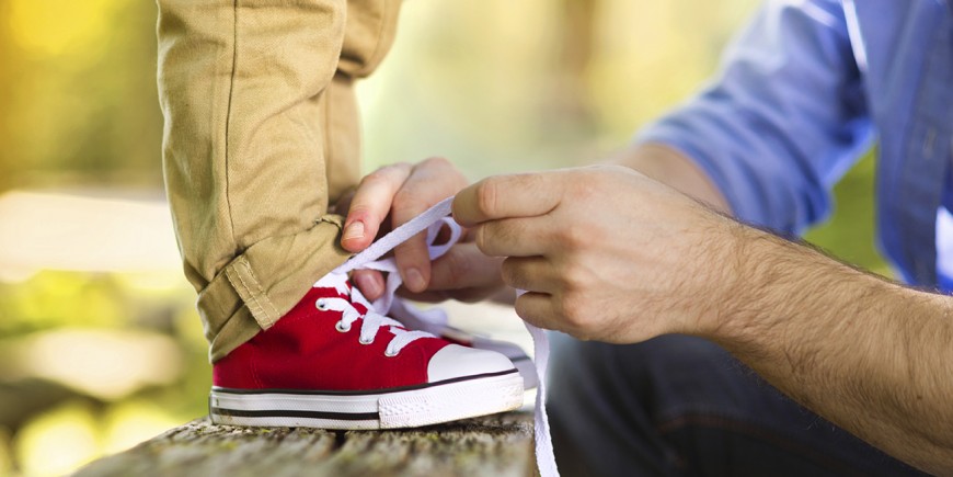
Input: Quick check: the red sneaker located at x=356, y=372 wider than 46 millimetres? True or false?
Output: True
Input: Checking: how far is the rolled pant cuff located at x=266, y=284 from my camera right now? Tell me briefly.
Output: The rolled pant cuff located at x=266, y=284 lies at roughly 732 millimetres from the camera.
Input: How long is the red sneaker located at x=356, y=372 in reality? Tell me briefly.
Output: At its longest, the red sneaker located at x=356, y=372 measures roughly 156 millimetres.
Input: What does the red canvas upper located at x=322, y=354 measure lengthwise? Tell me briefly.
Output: The physical length of the red canvas upper located at x=322, y=354 comes to roughly 121 millimetres.
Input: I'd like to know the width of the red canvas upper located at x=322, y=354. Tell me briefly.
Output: The width across the red canvas upper located at x=322, y=354 works out to 52 millimetres.
